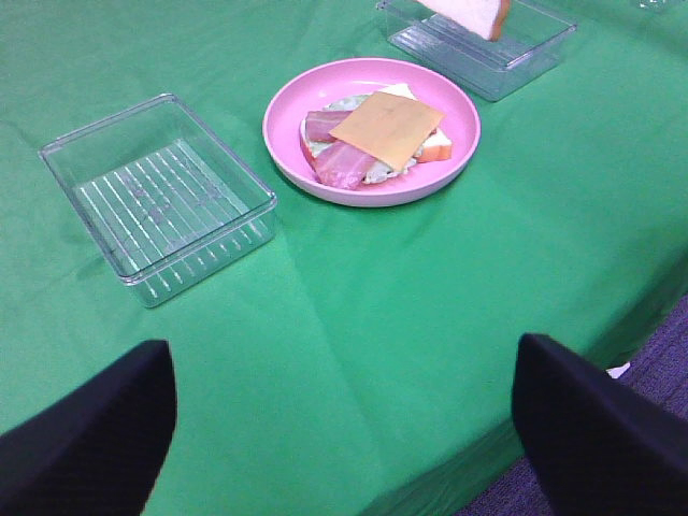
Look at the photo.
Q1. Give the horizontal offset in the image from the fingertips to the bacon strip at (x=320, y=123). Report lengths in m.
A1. left 0.015

